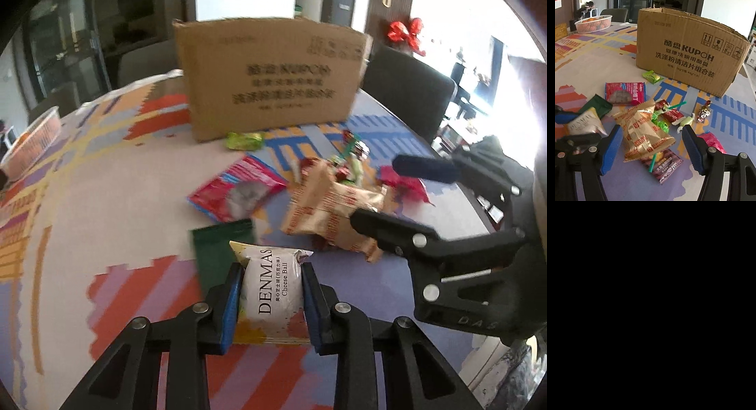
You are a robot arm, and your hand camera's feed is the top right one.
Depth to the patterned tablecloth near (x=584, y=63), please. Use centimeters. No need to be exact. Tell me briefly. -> Roughly 30 centimetres from the viewpoint.
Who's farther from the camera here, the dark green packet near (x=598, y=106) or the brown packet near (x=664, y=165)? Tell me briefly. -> The dark green packet, by depth.
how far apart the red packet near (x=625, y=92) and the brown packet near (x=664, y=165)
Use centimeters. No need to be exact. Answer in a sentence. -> They're about 14 centimetres apart.
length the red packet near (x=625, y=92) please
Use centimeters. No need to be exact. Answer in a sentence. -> It's 8 centimetres long.
